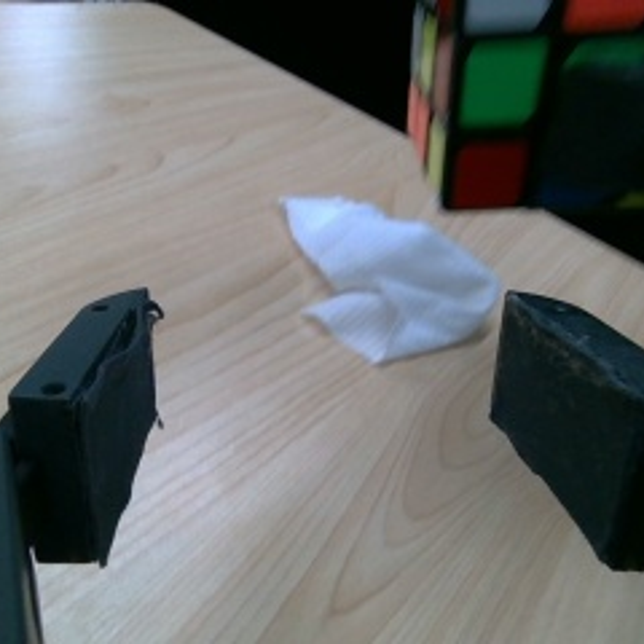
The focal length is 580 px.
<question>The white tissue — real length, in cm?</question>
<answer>10.8 cm.</answer>
